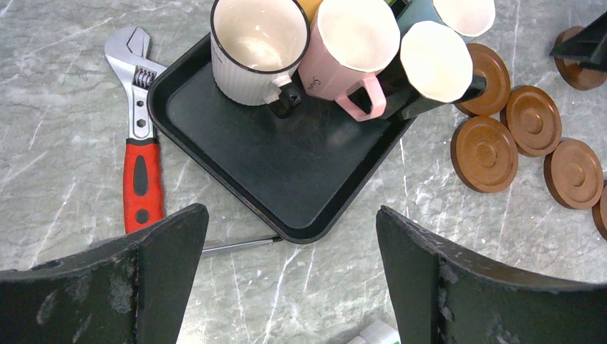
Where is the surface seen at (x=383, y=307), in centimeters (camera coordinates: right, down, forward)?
(9.7, 16.1, 37.1)

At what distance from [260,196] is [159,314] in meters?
0.25

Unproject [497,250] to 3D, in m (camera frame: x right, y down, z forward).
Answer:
(0.272, 0.107, 0.427)

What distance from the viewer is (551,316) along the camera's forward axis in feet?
0.16

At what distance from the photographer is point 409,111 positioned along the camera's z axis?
329 millimetres

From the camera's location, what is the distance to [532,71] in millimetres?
490

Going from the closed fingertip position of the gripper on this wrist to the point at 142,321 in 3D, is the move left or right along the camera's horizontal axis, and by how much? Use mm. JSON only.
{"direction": "left", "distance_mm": 41}

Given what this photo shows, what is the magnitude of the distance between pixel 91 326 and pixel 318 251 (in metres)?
0.30

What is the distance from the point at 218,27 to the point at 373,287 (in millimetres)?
326

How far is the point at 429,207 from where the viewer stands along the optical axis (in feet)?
1.33

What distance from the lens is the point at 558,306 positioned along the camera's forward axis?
0.152 ft

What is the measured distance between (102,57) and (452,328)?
0.39 meters

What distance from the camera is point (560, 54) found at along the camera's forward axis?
18.67 inches

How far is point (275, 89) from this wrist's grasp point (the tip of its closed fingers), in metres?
0.18

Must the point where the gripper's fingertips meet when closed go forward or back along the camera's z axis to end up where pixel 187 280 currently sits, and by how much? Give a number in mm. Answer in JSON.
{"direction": "back", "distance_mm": 25}

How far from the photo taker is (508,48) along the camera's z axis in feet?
1.58

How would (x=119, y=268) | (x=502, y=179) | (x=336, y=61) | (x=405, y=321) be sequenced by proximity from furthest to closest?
(x=502, y=179)
(x=336, y=61)
(x=405, y=321)
(x=119, y=268)

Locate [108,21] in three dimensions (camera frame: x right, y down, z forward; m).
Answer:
(-0.210, -0.164, 0.330)

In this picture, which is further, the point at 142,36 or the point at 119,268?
the point at 142,36

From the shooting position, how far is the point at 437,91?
29.5 centimetres

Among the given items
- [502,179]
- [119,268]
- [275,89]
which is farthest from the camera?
[502,179]

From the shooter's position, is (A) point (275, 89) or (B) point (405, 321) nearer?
(B) point (405, 321)

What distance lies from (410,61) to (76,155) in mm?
339

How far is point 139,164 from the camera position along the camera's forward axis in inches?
12.06

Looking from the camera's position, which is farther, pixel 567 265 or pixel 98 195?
pixel 567 265

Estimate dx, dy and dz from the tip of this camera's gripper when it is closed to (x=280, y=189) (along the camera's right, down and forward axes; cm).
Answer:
(-2.0, 0.0, 20.5)

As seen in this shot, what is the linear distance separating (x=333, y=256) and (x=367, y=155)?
0.429 ft
